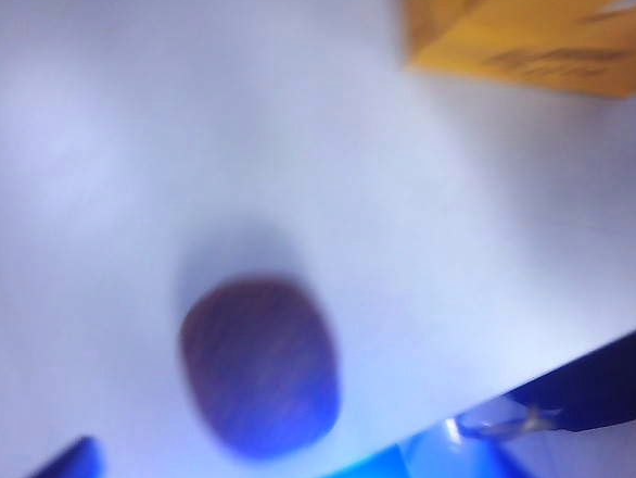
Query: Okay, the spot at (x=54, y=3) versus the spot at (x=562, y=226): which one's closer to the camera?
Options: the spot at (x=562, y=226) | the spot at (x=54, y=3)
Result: the spot at (x=54, y=3)
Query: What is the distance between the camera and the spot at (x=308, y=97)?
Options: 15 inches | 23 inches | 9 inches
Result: 9 inches
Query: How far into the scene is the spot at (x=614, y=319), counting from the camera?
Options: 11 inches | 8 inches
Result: 11 inches
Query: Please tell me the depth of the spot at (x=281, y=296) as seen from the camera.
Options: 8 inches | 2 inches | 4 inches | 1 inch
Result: 8 inches
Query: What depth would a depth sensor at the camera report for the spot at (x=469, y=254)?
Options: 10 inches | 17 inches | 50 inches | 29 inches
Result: 10 inches
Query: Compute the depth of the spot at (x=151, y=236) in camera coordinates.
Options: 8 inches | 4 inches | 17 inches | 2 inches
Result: 8 inches
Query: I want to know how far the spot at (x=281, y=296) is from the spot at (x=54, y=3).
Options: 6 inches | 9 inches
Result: 6 inches
